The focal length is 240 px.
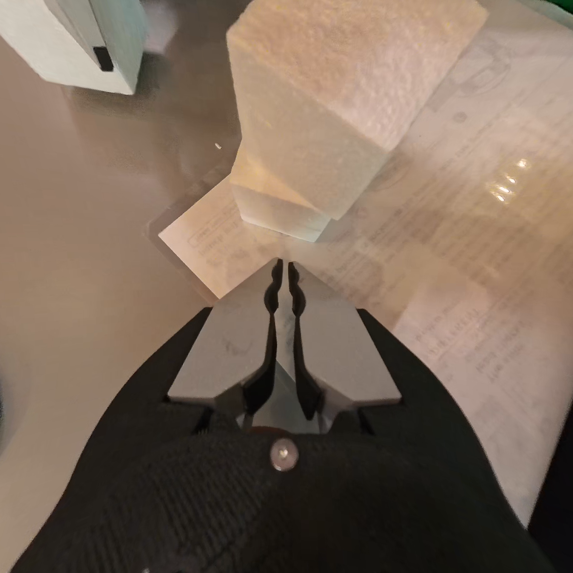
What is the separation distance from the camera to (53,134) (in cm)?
14.7

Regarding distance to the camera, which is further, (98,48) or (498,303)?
(498,303)

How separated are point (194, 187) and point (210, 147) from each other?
28mm

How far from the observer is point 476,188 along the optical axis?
0.526ft

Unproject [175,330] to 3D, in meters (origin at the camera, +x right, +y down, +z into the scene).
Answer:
(-0.067, 0.027, 0.146)

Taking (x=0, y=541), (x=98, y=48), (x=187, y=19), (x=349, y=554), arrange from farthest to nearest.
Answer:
1. (x=187, y=19)
2. (x=0, y=541)
3. (x=98, y=48)
4. (x=349, y=554)

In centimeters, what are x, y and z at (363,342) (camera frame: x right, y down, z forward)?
(2.6, 1.9, 8.1)

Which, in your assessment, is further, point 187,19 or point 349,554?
point 187,19

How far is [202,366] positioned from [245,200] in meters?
0.08

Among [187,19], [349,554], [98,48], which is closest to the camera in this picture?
[349,554]

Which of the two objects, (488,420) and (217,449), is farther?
(488,420)

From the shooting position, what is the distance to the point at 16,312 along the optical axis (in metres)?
0.14

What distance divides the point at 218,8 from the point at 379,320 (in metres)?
0.23

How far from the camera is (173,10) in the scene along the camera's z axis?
0.16 meters

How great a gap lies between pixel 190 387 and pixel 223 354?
0.045 feet

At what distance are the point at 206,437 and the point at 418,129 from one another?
0.684 ft

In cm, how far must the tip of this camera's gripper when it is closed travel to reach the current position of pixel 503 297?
14.0

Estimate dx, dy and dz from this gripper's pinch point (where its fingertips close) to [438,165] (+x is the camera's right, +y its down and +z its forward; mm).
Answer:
(102, -66, 9)

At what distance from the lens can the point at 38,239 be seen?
143mm

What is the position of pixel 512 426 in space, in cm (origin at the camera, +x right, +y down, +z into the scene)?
(13.9, 8.6, 14.7)

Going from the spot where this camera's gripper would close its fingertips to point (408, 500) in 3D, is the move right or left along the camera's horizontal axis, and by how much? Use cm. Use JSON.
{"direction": "right", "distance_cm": 2.2}

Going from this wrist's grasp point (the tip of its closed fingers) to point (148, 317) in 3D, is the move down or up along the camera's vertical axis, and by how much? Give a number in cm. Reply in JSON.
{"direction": "down", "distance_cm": 3.4}

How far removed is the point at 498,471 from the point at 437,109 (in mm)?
235

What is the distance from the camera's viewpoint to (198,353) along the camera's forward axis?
7.7 centimetres

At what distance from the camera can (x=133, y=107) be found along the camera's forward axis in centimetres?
15.3

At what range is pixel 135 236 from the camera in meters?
0.15

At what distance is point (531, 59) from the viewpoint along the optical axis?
0.17 m
